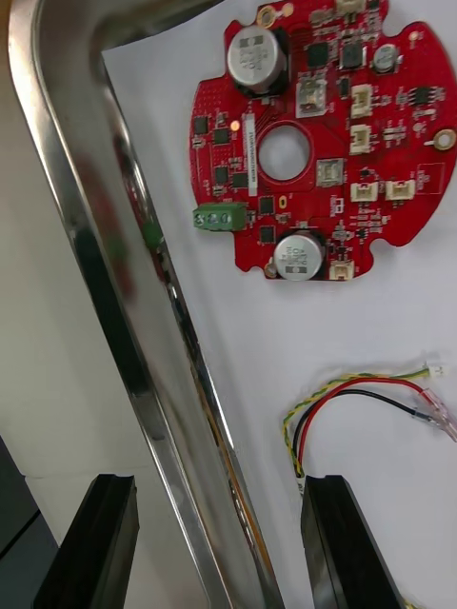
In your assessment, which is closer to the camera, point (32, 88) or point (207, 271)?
point (32, 88)

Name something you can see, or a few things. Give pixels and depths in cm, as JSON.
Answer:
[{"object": "metal tray", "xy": [105, 275], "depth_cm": 13.2}, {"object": "tabletop", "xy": [39, 333], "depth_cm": 18.4}]

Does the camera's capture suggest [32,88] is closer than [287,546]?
Yes

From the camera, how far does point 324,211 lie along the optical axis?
0.432 feet

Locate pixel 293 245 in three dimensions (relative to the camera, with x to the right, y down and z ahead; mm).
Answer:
(24, -19, 123)

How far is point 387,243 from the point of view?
0.140m

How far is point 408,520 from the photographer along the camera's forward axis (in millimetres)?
173

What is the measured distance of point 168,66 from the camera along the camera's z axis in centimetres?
13.6

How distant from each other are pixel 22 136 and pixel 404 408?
196 mm

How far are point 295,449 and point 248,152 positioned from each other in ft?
0.422

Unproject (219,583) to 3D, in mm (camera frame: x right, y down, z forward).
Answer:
(0, 126, 168)

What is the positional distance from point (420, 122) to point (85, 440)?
20.4 cm

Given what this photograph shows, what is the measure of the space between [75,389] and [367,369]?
14.0cm

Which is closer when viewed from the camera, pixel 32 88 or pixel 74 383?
pixel 32 88

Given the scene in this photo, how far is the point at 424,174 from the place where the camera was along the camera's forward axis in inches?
4.65

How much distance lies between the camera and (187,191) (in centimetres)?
14.8

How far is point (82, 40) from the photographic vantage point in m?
0.128

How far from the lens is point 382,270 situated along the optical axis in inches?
5.64
